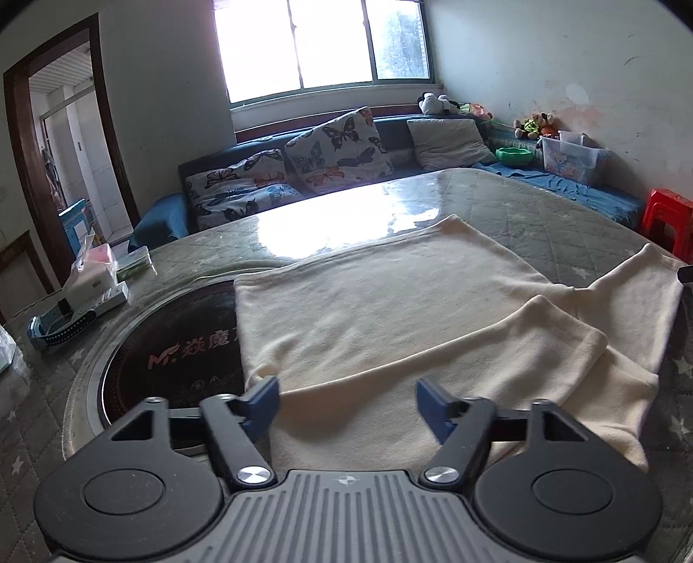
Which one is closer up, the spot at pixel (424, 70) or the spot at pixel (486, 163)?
The spot at pixel (486, 163)

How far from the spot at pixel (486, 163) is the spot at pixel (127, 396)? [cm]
227 cm

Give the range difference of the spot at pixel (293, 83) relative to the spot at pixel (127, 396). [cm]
208 cm

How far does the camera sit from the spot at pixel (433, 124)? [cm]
197 cm

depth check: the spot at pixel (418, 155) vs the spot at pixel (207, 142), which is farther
The spot at pixel (418, 155)

